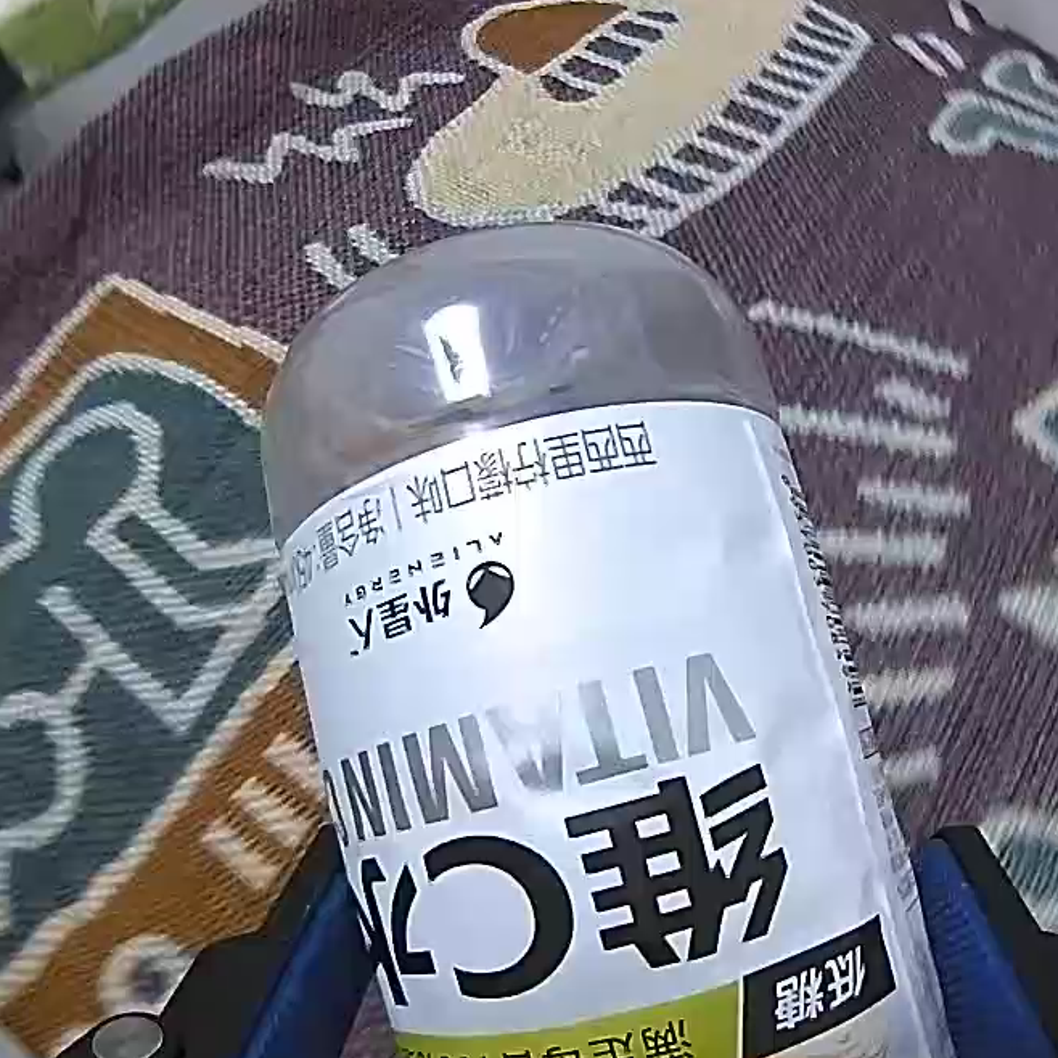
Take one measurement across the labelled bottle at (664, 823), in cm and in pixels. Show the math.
Actual size ≈ 5.3 cm
Opposite edges: (358, 909), (874, 765)
Apparent size = √((874 - 358)² + (909 - 765)²) = 536 px
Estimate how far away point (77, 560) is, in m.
0.235
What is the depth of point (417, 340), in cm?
9.7
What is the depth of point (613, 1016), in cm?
8.0
